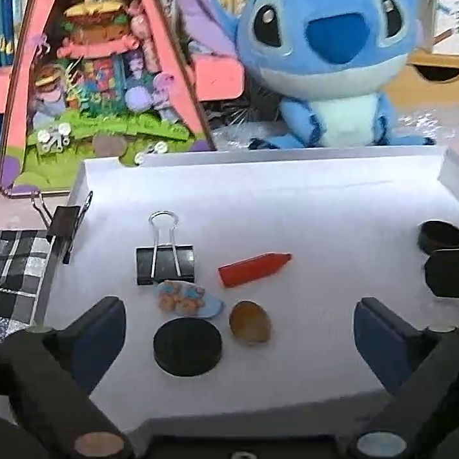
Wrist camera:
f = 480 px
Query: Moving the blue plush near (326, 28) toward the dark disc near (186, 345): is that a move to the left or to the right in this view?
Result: left
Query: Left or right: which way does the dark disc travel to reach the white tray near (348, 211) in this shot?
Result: right
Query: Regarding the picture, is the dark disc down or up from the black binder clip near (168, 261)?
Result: down
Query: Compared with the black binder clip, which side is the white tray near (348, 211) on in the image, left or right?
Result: right
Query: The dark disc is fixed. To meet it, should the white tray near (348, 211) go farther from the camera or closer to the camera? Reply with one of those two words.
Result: closer
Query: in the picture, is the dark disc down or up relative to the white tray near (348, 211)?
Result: down
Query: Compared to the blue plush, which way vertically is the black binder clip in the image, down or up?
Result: down
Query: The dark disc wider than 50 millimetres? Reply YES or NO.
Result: NO
